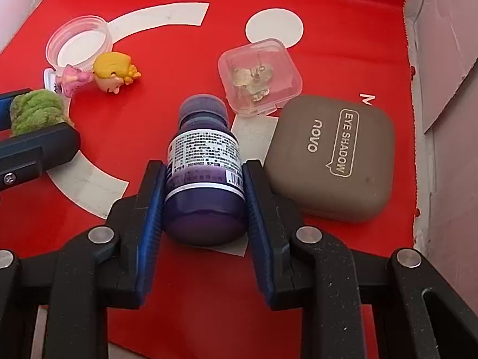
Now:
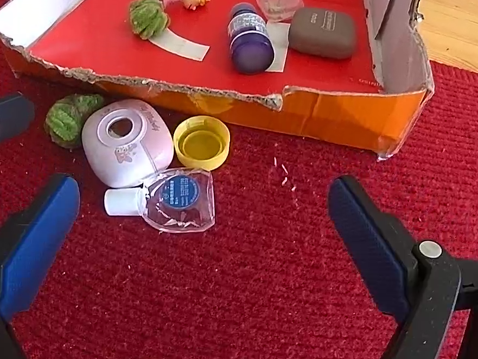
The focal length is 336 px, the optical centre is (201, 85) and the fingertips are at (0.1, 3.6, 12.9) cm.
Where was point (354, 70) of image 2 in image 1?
[380, 234]
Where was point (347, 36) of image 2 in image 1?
[376, 185]
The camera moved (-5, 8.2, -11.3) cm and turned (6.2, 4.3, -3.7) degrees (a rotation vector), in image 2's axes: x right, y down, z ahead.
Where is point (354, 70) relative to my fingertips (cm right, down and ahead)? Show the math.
Match in image 1: (380, 234)
Lens distortion: too large to triangulate
Depth by eye ~ 21.2 cm
Right of the camera ~ 10.4 cm
Down from the camera ~ -1.0 cm
Offset = (right, down, depth) - fingertips = (10.4, -1.0, 21.2) - (0.1, 3.6, 12.9) = (10.3, -4.6, 8.3) cm
If I closed now, would that point be between the fingertips? no
